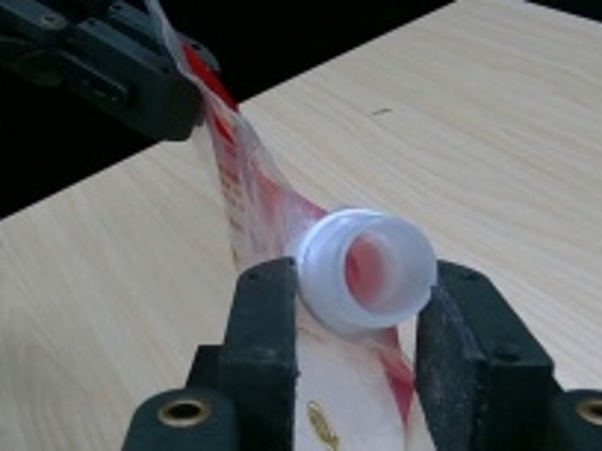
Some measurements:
Q1. Please report the distance between the lens and point [476, 225]. In m, please. Roughly is fine. Just the number.
A1. 0.40

Q2. how much farther is point [594, 75] compared to point [246, 405]
In m, please. Roughly is fine. Just the number.
A2. 0.43

Q3. Could you tell me how far apart point [246, 405] and point [511, 25] really are? In m, please. Roughly is fine. Just the number.
A3. 0.59

Q4. Depth reading at point [511, 25]? In m, please. Roughly is fine. Just the number.
A4. 0.59

Q5. From where the camera stands, is point [81, 36] or point [585, 231] closer?
A5. point [81, 36]

Q6. Point [110, 322]: less than 0.5m from camera?
A6. Yes

Q7. Point [585, 231] from point [110, 322], distance? In m, please. Roughly is fine. Just the number.
A7. 0.29

